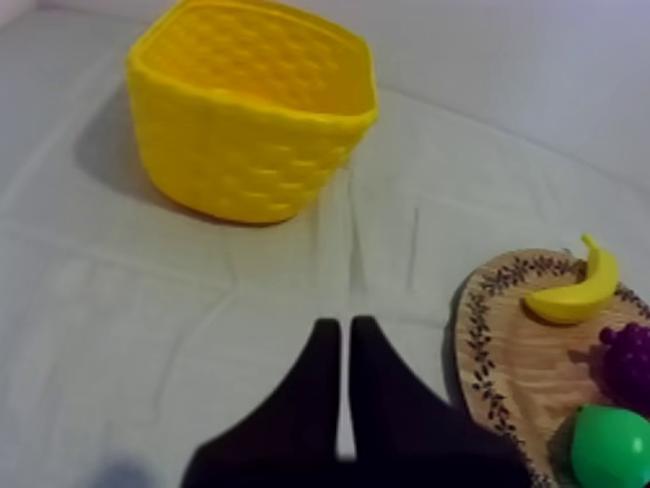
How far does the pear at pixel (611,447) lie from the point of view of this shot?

Roughly 28.1 cm from the viewpoint.

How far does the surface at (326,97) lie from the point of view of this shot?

Roughly 49.8 cm from the viewpoint.

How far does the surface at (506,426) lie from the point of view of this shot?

Roughly 32.9 cm from the viewpoint.

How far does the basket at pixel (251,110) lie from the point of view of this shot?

Roughly 31.5 cm from the viewpoint.

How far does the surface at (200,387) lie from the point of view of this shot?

Roughly 30.1 cm from the viewpoint.

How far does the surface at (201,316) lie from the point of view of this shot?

Roughly 34.3 cm from the viewpoint.

